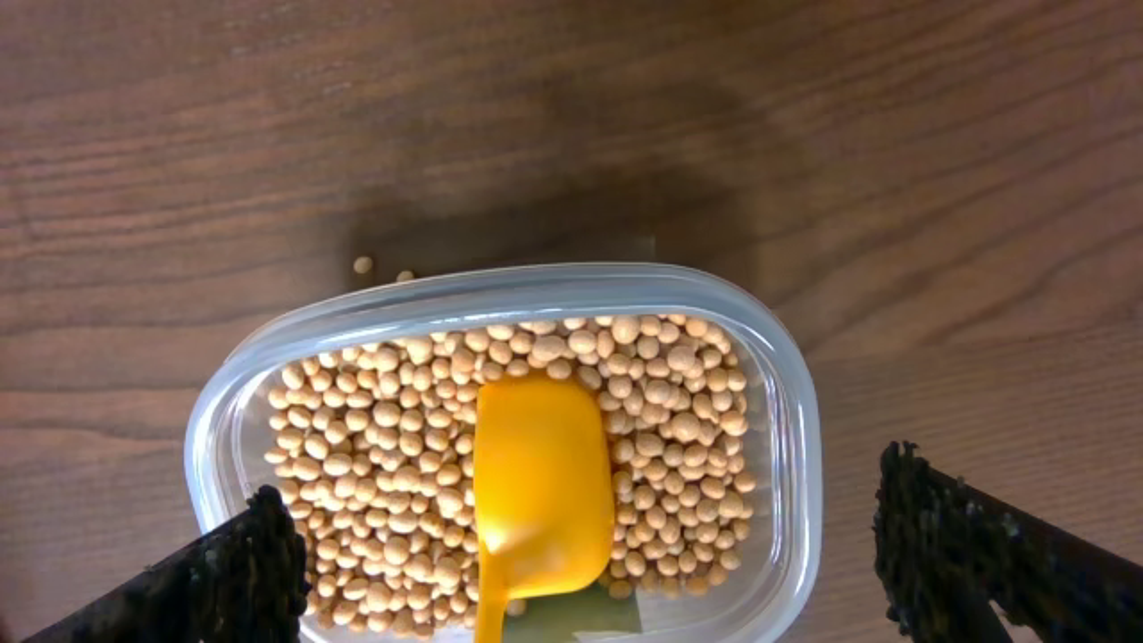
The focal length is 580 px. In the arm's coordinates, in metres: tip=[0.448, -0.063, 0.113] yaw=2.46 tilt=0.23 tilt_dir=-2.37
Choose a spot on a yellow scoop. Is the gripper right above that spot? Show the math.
Yellow scoop: at (545, 511)
Where the gripper would land: (561, 398)
Error right in the image ≈ -0.004 m
Error up in the image ≈ -0.029 m
Image right, in the arm's axes = (cos(yaw), sin(yaw)) = (cos(2.46), sin(2.46)) = (-0.777, 0.630)
Image up, in the arm's axes = (-sin(yaw), cos(yaw)) = (-0.630, -0.777)
Move = error right * image right + error up * image up = -0.004 * (-0.777, 0.630) + (-0.029) * (-0.630, -0.777) = (0.021, 0.020) m
Goal = tip + move = (0.448, -0.063) + (0.021, 0.020) = (0.469, -0.043) m
Length of the move = sqrt(0.021^2 + 0.020^2) = 0.029 m
Lined up (within 0.02 m)? 0.029 >= 0.02, so no
